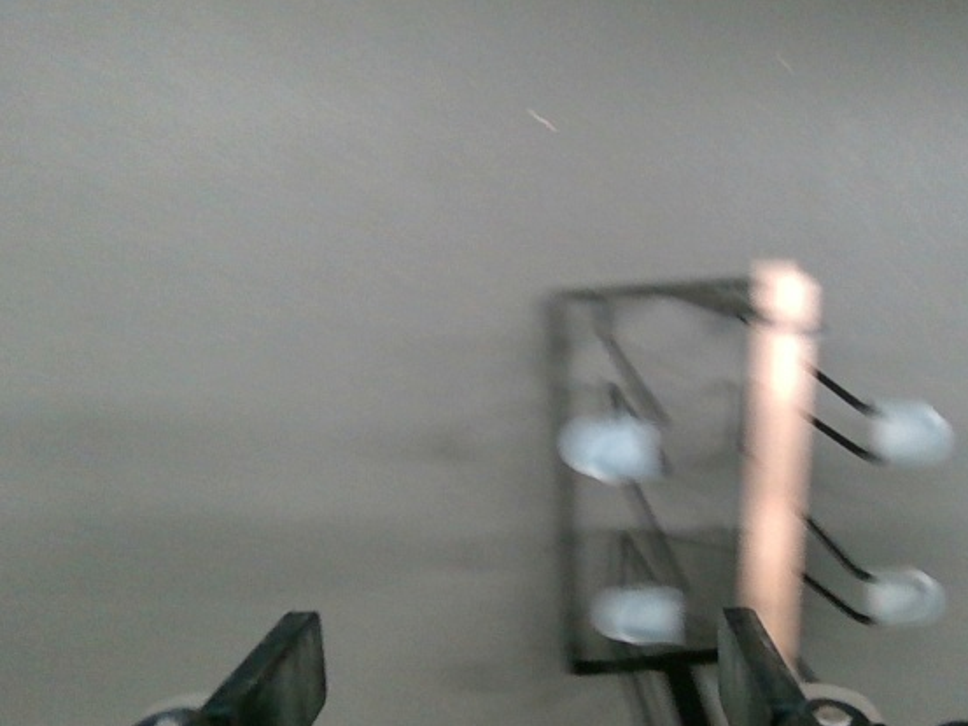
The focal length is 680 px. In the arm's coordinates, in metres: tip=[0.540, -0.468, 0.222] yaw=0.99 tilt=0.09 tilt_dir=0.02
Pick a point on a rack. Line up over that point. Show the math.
Rack: pixel (701, 495)
Spot straight below the gripper: (526, 442)
Offset right in the image ≈ 0.102 m
Offset up in the image ≈ -0.036 m
Image right, in the arm's axes = (cos(yaw), sin(yaw)) = (cos(0.99), sin(0.99)) = (0.549, 0.836)
Image up, in the arm's axes = (-sin(yaw), cos(yaw)) = (-0.836, 0.549)
Move = offset right × image right + offset up × image up = 0.102 × (0.549, 0.836) + (-0.036) × (-0.836, 0.549) = (0.086, 0.066) m
Goal = tip + move = (0.540, -0.468) + (0.086, 0.066) = (0.626, -0.402) m
Length of the move = √(0.086² + 0.066²) = 0.108 m
Already lined up (within 0.02 m)? 0.108 ≥ 0.02, so no
